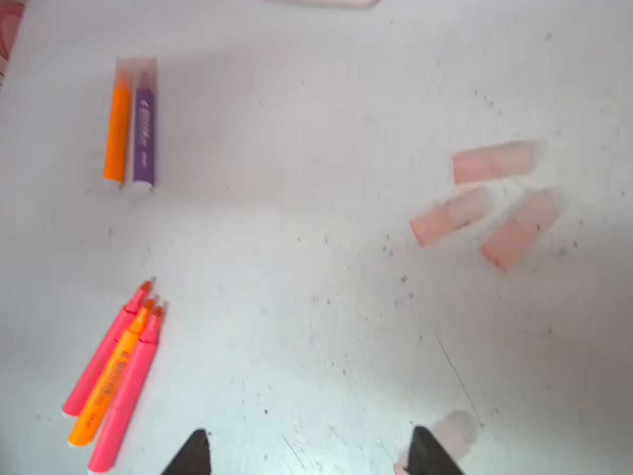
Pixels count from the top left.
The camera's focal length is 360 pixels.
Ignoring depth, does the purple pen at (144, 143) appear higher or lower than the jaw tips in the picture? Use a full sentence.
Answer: The purple pen at (144, 143) is higher in the picture.
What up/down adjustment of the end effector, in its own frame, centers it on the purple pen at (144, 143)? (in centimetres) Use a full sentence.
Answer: The gripper's vertical error to the purple pen at (144, 143), expressed in its own frame, is 1.8 centimeters up.
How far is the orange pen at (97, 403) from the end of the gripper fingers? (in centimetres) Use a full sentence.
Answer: Right now, the orange pen at (97, 403) is 24.5 centimeters from the gripper tips.
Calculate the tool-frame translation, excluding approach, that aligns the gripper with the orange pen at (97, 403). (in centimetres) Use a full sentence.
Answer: The sideways and vertical offset from the gripper's axis to the orange pen at (97, 403) is 15.3 centimeters left and 13.7 centimeters down.
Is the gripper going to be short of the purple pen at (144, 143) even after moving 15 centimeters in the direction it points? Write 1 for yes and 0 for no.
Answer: 1
